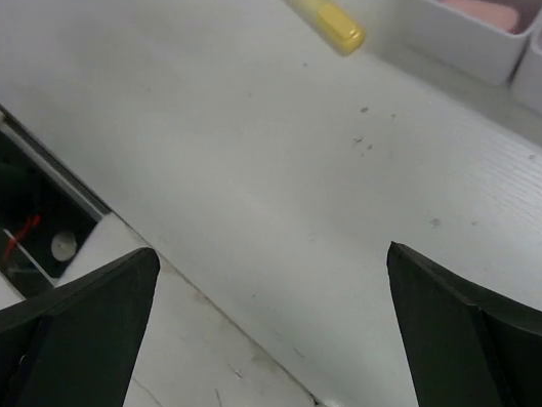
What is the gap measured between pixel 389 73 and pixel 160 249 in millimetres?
253

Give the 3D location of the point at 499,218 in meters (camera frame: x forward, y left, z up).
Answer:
(0.283, -0.164, -0.011)

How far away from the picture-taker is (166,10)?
0.423 meters

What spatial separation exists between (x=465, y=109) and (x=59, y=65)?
42.7 cm

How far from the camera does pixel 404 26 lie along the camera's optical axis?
0.998 feet

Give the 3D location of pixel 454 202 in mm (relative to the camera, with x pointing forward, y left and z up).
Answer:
(295, -136, 1)

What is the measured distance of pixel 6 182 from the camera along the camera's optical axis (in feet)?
1.268

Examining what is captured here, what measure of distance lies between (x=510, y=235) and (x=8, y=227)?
45.6 cm

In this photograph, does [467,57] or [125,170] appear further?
[125,170]

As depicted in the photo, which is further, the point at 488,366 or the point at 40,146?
the point at 40,146

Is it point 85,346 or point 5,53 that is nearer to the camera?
point 85,346

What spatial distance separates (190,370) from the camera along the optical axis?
0.340 m

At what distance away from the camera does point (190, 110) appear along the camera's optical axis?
39.0 cm

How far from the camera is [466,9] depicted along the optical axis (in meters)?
0.277

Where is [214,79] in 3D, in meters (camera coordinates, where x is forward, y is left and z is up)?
(0.387, 0.053, 0.118)

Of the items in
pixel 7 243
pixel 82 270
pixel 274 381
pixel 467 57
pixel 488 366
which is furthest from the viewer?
pixel 7 243

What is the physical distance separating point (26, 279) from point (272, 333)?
0.273 metres

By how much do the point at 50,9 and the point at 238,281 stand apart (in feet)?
1.322

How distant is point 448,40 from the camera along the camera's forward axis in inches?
11.10

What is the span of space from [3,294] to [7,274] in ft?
0.069

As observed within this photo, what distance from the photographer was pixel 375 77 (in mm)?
333

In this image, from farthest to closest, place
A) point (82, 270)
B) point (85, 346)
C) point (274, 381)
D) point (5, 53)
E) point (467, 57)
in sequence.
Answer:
point (5, 53), point (82, 270), point (274, 381), point (467, 57), point (85, 346)

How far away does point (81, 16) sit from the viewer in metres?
0.465
